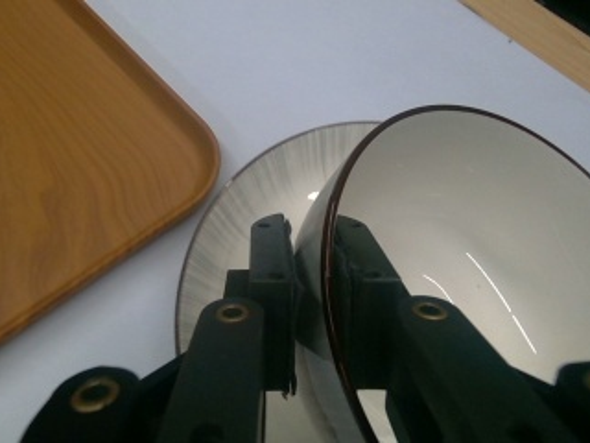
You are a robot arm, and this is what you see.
distance camera pixel (45, 292)
156 mm.
What's the range from the camera to pixel (222, 126)?
That's 214 mm.
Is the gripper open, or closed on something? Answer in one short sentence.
The gripper is closed on the rim of a bowl.
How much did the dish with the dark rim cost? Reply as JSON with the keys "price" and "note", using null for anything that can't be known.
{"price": null, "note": "The photo doesn't show what it cost."}
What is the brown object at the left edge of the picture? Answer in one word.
Tray
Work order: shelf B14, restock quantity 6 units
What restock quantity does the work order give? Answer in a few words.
6 units
